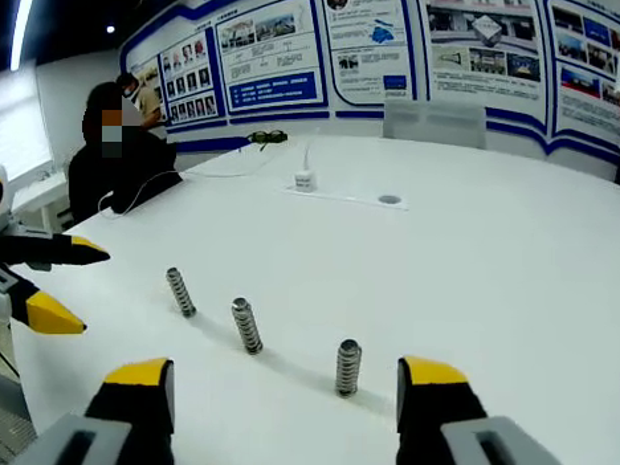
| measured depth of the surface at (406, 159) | 28.6 inches |
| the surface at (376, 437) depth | 5.9 inches |
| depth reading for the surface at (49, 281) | 13.1 inches |
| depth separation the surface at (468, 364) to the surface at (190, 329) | 2.6 inches |
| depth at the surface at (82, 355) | 8.2 inches |
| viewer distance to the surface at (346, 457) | 5.5 inches |
